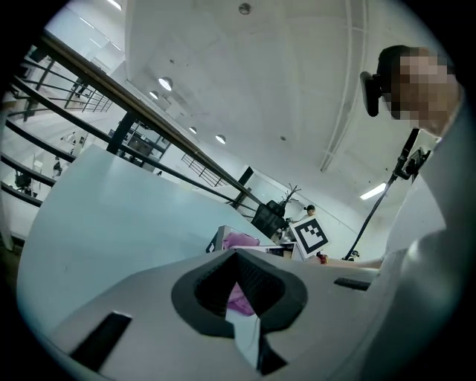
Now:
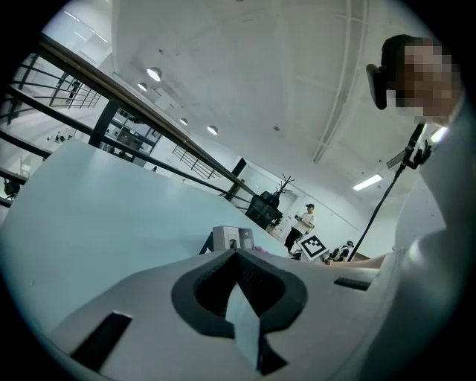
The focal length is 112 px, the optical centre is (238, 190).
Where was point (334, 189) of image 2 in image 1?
[341, 198]
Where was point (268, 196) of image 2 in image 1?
[274, 205]
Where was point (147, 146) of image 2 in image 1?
[157, 152]
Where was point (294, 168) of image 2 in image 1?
[300, 177]
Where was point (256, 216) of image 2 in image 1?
[262, 225]
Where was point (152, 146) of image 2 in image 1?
[161, 153]
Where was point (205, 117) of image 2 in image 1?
[214, 126]
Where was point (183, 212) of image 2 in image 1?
[191, 216]
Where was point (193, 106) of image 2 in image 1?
[202, 115]
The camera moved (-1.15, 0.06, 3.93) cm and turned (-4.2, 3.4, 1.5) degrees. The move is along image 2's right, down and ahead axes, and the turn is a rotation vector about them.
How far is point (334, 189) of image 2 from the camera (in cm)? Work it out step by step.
Same point in image 1: (341, 198)
Lens distortion: too large to triangulate
Depth by eye ≈ 339.2 cm
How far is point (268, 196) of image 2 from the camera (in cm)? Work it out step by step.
Same point in image 1: (274, 205)
Lens distortion: small
Corrected for the turn = (274, 205) rotated by (4.2, -3.4, -1.5) degrees = (267, 196)
Shift in x = 267 - 268 = -1 px, too small to triangulate
Depth by eye ≈ 195.1 cm
